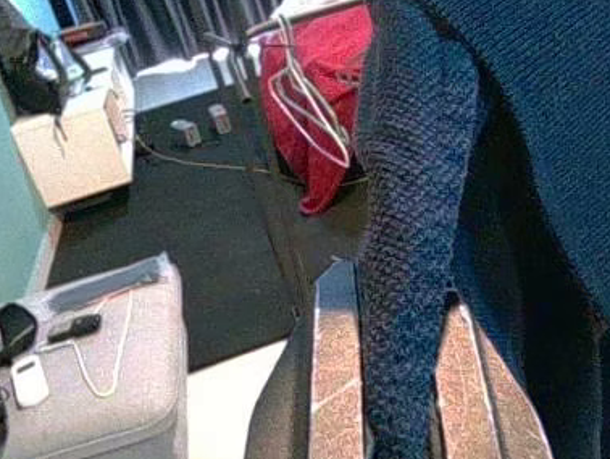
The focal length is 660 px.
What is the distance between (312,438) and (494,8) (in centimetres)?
6.4

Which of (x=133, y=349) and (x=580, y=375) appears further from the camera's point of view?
(x=133, y=349)

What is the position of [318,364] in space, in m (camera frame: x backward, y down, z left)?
(-0.073, 0.015, -0.002)

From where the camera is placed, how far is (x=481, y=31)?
0.300 feet

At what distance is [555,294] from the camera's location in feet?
0.372

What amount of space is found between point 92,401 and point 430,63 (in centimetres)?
111.1

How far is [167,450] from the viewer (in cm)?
112.9

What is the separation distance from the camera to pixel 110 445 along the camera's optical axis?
3.538ft

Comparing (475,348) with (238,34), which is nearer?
(475,348)

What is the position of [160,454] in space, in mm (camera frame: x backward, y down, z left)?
(-1125, 377, 242)

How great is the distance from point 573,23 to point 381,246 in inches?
1.93

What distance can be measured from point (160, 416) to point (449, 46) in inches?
42.55

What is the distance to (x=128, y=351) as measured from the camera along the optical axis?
1.183 m

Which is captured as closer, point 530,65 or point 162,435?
point 530,65

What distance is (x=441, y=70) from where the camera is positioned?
0.277 feet

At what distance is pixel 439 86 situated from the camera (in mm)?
83

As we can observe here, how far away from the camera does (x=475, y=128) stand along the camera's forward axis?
8.5cm

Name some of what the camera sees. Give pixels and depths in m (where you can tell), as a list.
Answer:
- grey stool (102, 370): 1.151 m
- red cloth (338, 47)
